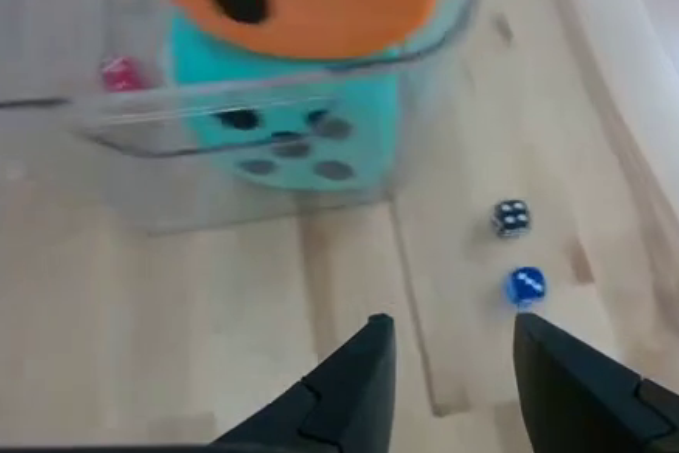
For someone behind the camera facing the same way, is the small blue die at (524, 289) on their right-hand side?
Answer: Yes
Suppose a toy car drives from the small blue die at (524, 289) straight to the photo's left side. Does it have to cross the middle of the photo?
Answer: Yes
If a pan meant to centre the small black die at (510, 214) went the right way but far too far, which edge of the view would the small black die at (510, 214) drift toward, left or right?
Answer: Left
